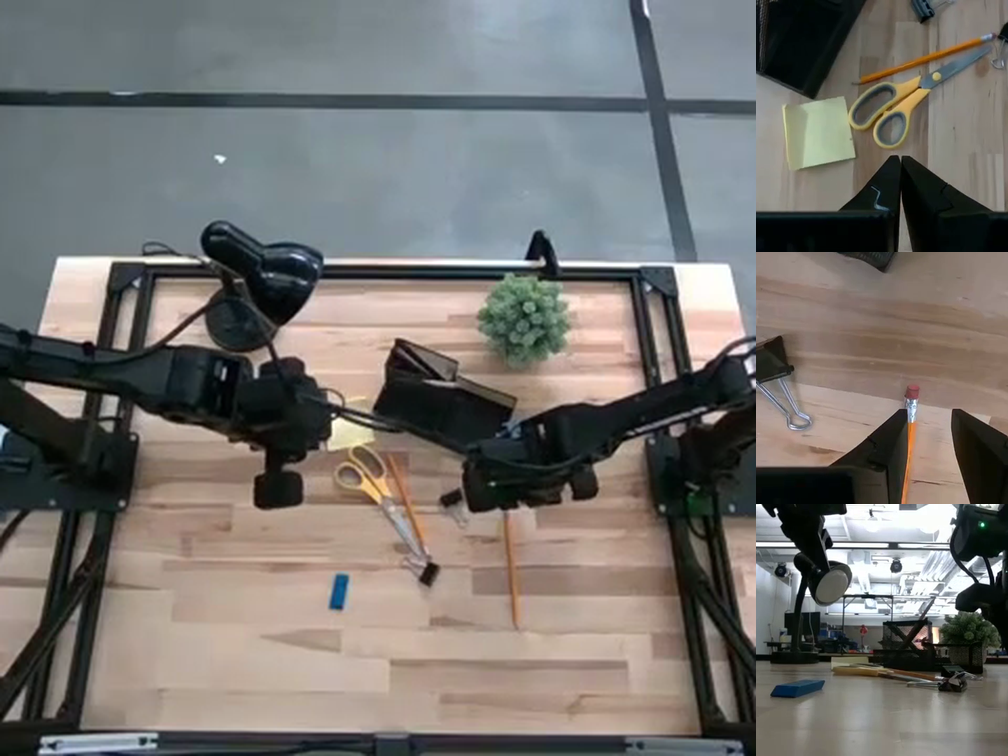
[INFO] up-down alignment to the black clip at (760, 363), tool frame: 2.3 centimetres up.
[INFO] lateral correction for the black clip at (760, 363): Left.
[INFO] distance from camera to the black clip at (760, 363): 11.3 centimetres.
